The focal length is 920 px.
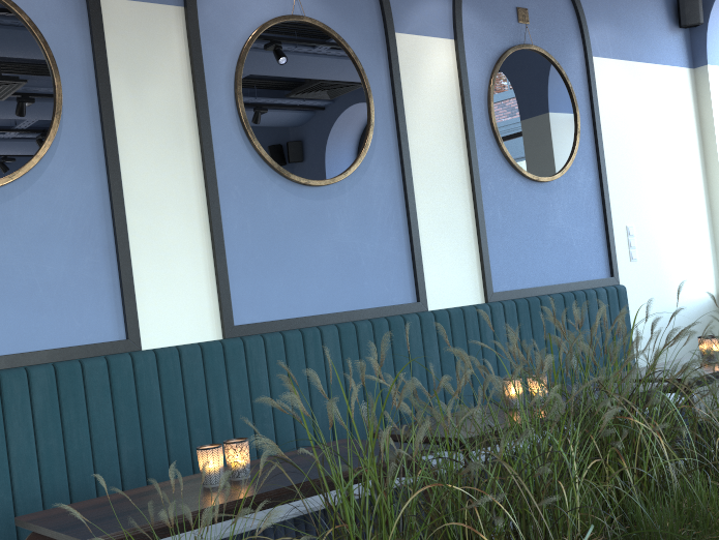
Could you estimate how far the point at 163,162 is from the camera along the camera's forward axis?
4.06 metres

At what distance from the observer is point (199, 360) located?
3.98 m

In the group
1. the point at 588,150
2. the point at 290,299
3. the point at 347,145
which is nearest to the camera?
the point at 290,299

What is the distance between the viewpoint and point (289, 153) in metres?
4.50

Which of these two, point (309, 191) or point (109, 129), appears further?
point (309, 191)

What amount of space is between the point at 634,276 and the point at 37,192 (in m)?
4.13

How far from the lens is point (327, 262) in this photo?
15.1 feet

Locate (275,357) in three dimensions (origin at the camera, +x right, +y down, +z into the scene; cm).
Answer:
(-39, 41, 424)

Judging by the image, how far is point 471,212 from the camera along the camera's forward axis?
17.4ft

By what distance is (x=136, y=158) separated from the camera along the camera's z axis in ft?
13.0

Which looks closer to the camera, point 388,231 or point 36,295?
point 36,295

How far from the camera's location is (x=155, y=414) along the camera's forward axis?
12.5ft

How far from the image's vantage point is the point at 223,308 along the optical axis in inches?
164

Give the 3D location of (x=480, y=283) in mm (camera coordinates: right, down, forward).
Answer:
(694, 82, 5309)

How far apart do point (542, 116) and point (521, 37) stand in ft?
1.63

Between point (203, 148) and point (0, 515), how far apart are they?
70.8 inches

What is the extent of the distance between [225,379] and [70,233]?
924 mm

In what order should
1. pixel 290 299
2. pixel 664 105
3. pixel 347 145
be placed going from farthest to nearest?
pixel 664 105
pixel 347 145
pixel 290 299

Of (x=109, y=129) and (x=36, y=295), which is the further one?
(x=109, y=129)

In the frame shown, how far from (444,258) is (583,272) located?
126cm

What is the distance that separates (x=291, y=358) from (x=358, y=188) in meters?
1.02

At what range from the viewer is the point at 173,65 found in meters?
4.14

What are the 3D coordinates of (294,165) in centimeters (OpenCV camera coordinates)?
(-32, -51, 451)
